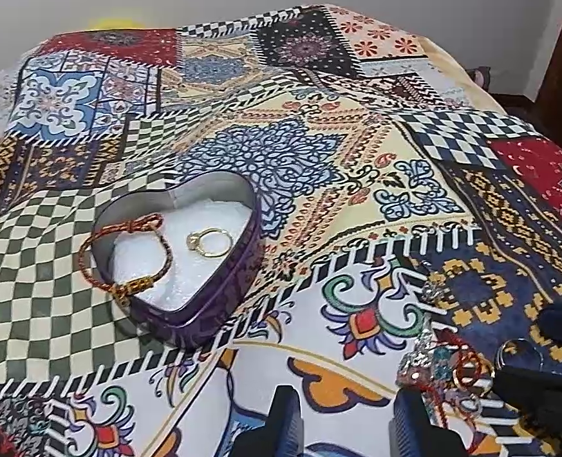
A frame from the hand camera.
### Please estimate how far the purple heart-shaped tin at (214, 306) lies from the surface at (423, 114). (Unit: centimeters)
24.8 cm

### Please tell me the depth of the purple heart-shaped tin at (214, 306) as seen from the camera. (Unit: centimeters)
19.2 cm

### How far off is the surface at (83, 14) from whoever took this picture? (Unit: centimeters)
106.1 cm

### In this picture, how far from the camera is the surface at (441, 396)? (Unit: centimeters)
13.1 cm

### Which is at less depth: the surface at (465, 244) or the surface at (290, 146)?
the surface at (465, 244)

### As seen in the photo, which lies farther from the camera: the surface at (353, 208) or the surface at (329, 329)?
the surface at (353, 208)

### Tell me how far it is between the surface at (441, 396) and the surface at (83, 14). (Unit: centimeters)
143.1 cm

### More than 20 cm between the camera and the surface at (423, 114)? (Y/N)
Y

